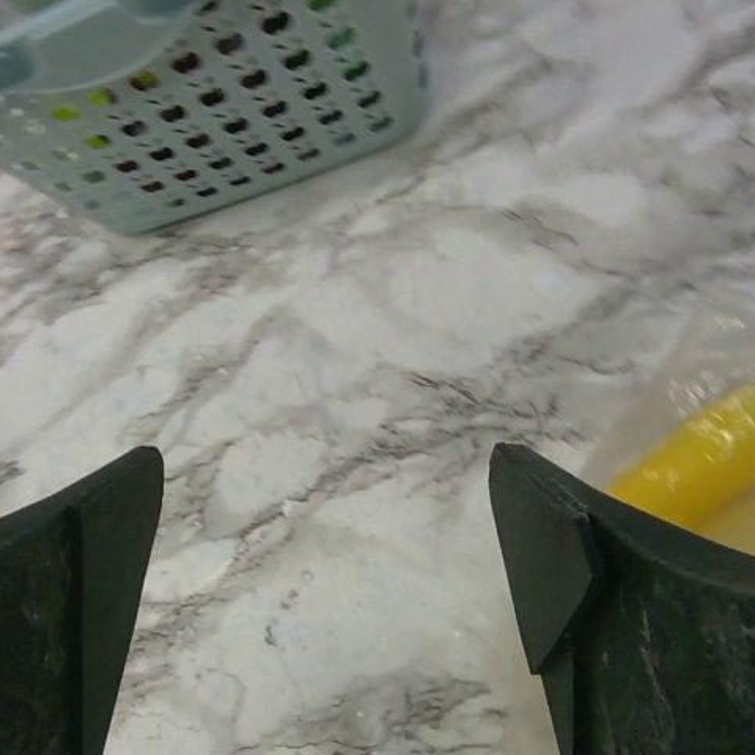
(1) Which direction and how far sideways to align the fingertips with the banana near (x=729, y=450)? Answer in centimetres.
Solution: 14.7 to the right
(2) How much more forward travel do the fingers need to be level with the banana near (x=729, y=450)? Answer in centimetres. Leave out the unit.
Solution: 4.2
